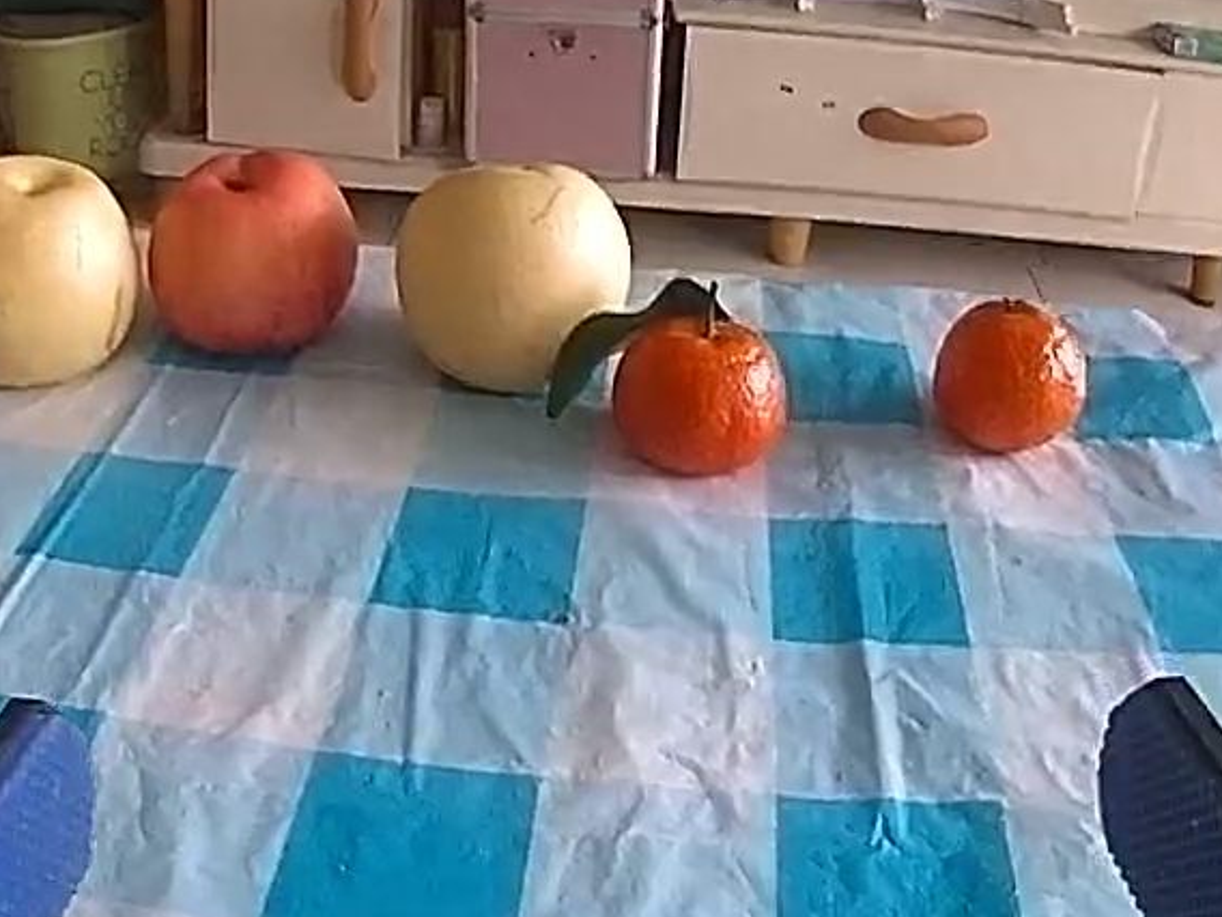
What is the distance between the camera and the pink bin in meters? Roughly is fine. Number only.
1.39

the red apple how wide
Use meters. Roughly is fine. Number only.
0.07

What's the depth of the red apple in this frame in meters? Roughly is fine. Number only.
0.44

